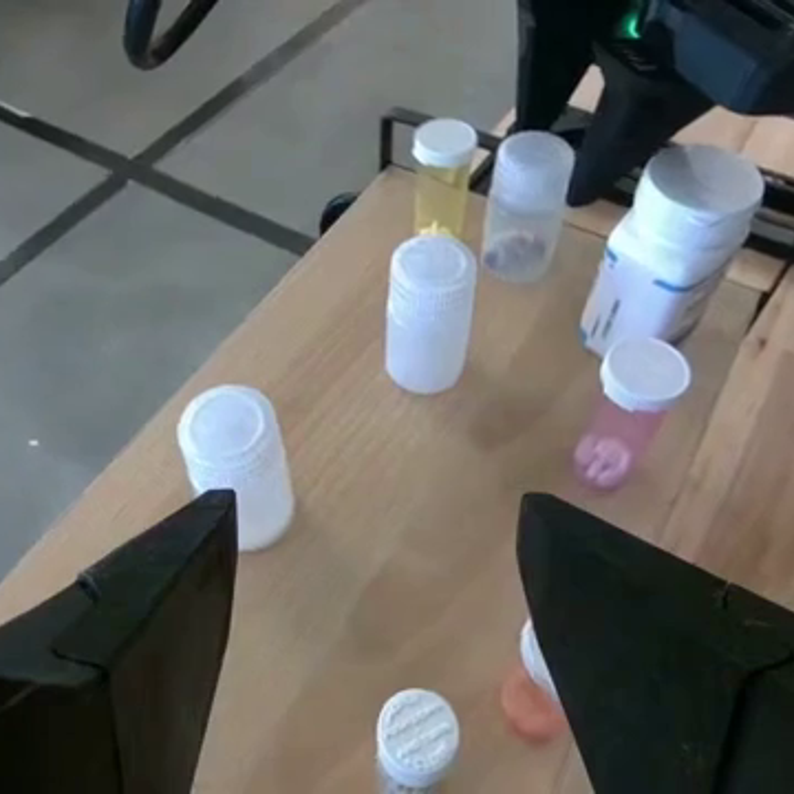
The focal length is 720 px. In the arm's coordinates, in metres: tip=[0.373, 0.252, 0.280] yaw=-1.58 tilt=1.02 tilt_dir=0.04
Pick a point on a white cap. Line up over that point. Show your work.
White cap: at (417, 726)
Where the gripper would land: (392, 676)
Gap right in the picture ≈ 0.005 m
Gap up in the picture ≈ -0.011 m
Picture right, in the arm's axes = (cos(yaw), sin(yaw)) = (cos(-1.58), sin(-1.58)) = (-0.009, -1.000)
Picture up, in the arm's axes = (-sin(yaw), cos(yaw)) = (1.000, -0.009)
Move = gap right · picture right + gap up · picture up = 0.005 · (-0.009, -1.000) + (-0.011) · (1.000, -0.009) = (-0.011, -0.005) m
Goal = tip + move = (0.373, 0.252) + (-0.011, -0.005) = (0.362, 0.247) m
Length of the move = √((-0.011)² + (-0.005)²) = 0.012 m
Lined up before the move (within 0.02 m)? 0.012 < 0.02, so yes
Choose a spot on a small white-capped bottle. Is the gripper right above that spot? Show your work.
Small white-capped bottle: at (226, 433)
Where the gripper would land: (392, 676)
Gap right in the picture ≈ -0.048 m
Gap up in the picture ≈ 0.078 m
Picture right, in the arm's axes = (cos(yaw), sin(yaw)) = (cos(-1.58), sin(-1.58)) = (-0.009, -1.000)
Picture up, in the arm's axes = (-sin(yaw), cos(yaw)) = (1.000, -0.009)
Move = gap right · picture right + gap up · picture up = -0.048 · (-0.009, -1.000) + 0.078 · (1.000, -0.009) = (0.078, 0.047) m
Goal = tip + move = (0.373, 0.252) + (0.078, 0.047) = (0.451, 0.299) m
Length of the move = √(0.078² + 0.047²) = 0.091 m
Lined up (within 0.02 m)? 0.091 ≥ 0.02, so no
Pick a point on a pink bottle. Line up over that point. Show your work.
Pink bottle: at (642, 365)
Where the gripper would land: (392, 676)
Gap right in the picture ≈ 0.085 m
Gap up in the picture ≈ 0.099 m
Picture right, in the arm's axes = (cos(yaw), sin(yaw)) = (cos(-1.58), sin(-1.58)) = (-0.009, -1.000)
Picture up, in the arm's axes = (-sin(yaw), cos(yaw)) = (1.000, -0.009)
Move = gap right · picture right + gap up · picture up = 0.085 · (-0.009, -1.000) + 0.099 · (1.000, -0.009) = (0.098, -0.086) m
Goal = tip + move = (0.373, 0.252) + (0.098, -0.086) = (0.471, 0.166) m
Length of the move = √(0.098² + (-0.086)²) = 0.130 m
Lined up before the move (within 0.02 m)? 0.130 ≥ 0.02, so no
